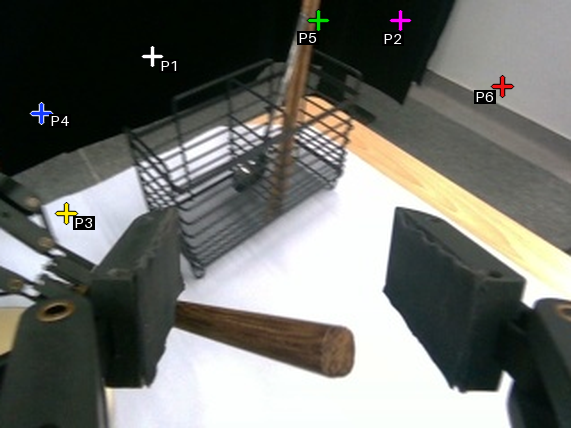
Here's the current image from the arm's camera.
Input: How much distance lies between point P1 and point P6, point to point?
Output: 136 centimeters
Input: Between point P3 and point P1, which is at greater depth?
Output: point P1
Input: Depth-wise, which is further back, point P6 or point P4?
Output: point P6
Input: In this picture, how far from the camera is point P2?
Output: 130 centimeters
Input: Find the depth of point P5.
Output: 148 centimeters
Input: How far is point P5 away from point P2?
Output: 33 centimeters
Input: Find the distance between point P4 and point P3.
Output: 89 centimeters
